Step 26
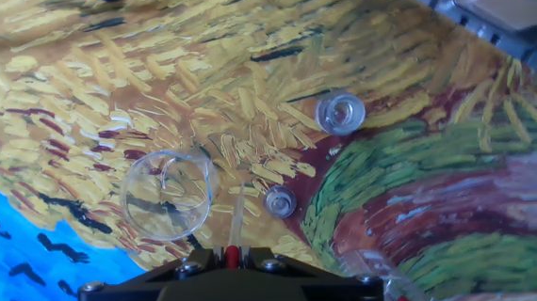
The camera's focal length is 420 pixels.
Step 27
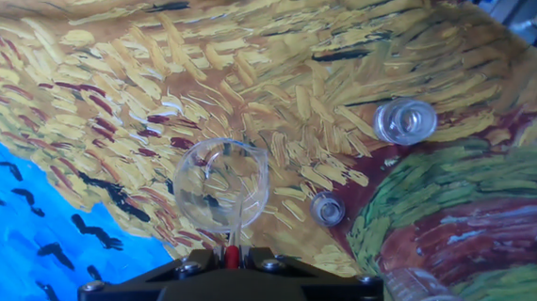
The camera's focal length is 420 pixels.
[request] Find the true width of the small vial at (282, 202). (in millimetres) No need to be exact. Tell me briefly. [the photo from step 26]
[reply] The small vial at (282, 202) has a width of 38 millimeters.
